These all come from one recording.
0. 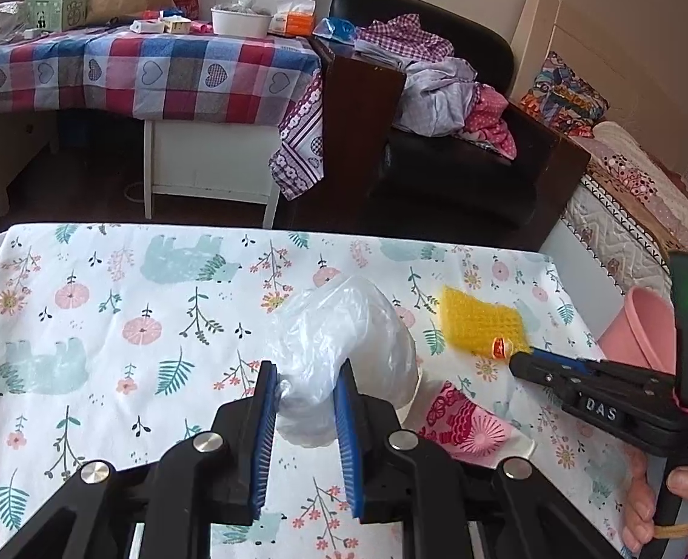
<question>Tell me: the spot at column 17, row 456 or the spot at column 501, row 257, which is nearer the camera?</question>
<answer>The spot at column 17, row 456.</answer>
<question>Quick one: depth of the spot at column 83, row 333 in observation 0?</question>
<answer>177 mm.</answer>
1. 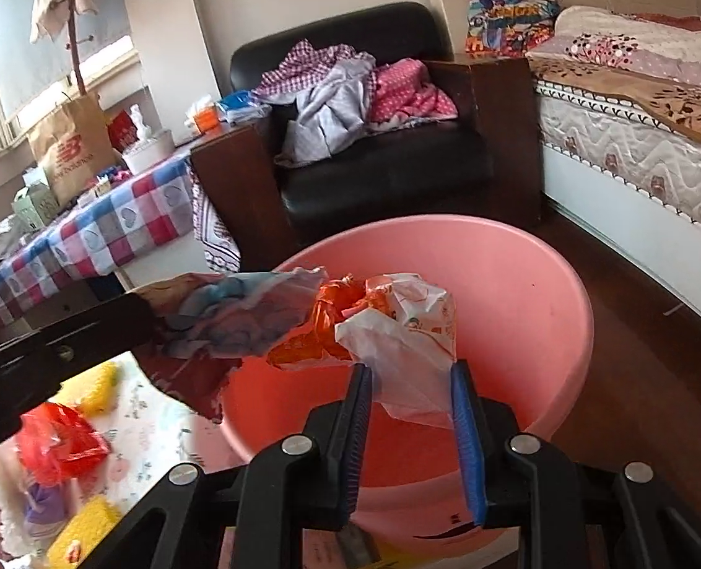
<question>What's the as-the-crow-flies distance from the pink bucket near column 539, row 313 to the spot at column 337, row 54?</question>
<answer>1253 mm.</answer>
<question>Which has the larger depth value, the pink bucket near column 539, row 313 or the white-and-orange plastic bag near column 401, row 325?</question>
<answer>The pink bucket.</answer>
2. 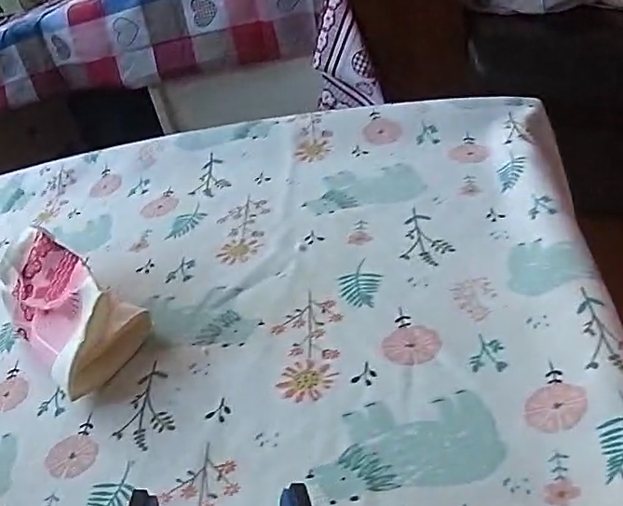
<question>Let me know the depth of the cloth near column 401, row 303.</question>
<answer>238 mm.</answer>
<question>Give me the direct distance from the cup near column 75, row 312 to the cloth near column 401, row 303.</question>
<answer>137 mm.</answer>
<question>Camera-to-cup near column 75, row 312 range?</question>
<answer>225 mm.</answer>
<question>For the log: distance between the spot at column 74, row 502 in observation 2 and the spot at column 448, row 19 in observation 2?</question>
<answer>882 mm.</answer>
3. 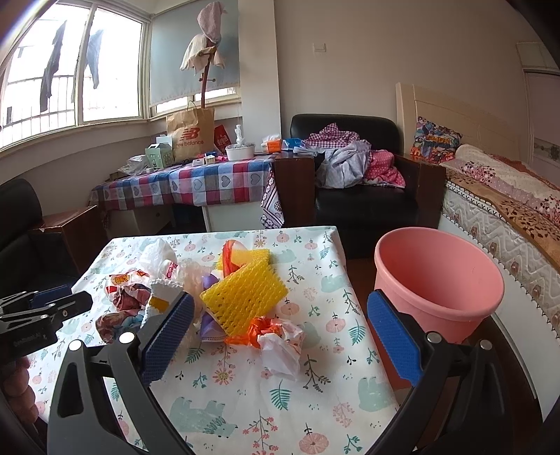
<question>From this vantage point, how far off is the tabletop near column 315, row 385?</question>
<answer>159 mm.</answer>
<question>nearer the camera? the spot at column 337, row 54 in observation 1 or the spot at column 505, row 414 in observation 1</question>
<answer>The spot at column 505, row 414 in observation 1.</answer>
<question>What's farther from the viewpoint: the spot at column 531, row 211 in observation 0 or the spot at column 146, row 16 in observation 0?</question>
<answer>The spot at column 531, row 211 in observation 0.</answer>
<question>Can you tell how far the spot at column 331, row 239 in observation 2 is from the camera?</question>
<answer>281 mm.</answer>
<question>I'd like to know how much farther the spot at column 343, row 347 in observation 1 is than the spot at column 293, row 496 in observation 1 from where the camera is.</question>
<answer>68 mm.</answer>
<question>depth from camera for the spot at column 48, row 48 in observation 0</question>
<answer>535 mm.</answer>
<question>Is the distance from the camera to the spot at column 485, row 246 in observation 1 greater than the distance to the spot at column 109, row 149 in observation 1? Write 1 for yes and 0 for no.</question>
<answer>0</answer>
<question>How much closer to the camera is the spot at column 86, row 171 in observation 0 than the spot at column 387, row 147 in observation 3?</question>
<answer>276 mm.</answer>
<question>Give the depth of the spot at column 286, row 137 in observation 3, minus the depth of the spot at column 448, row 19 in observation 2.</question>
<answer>677 mm.</answer>
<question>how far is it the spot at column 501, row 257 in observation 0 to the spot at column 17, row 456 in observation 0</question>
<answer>413 mm.</answer>
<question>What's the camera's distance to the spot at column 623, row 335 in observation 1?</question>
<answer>693 mm.</answer>
